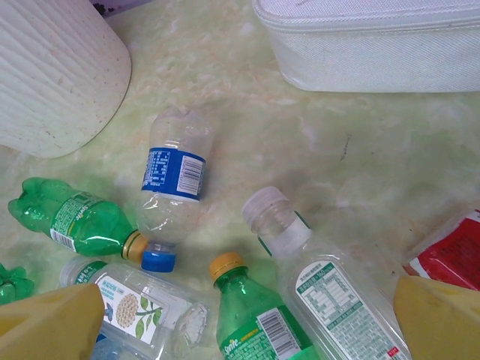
### Turn this picture through a half turn: is the green bottle @ (88, 224) then on the right or left of it?
Right.

### Would packing the green bottle @ (88, 224) away shrink the tally of items right of the gripper in the camera's view?
No.

